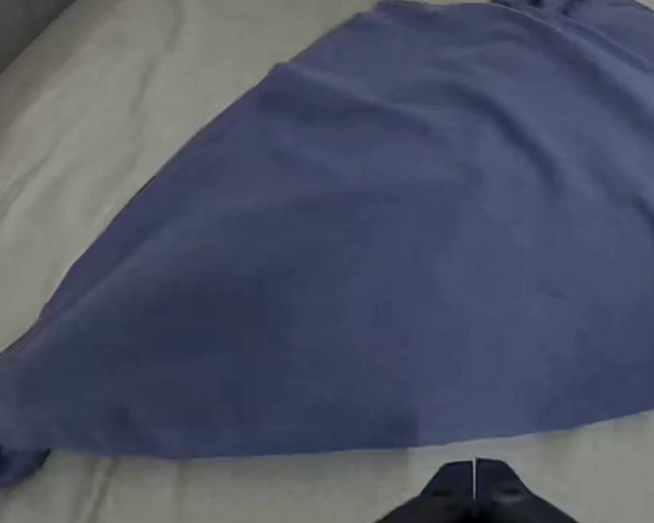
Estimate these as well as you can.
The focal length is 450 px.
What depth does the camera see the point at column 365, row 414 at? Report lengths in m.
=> 0.173
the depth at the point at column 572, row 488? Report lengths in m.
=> 0.137
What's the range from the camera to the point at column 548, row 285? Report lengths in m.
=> 0.183
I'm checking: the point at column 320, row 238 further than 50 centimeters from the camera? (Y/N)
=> N
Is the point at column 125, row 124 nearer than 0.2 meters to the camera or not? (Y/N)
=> N
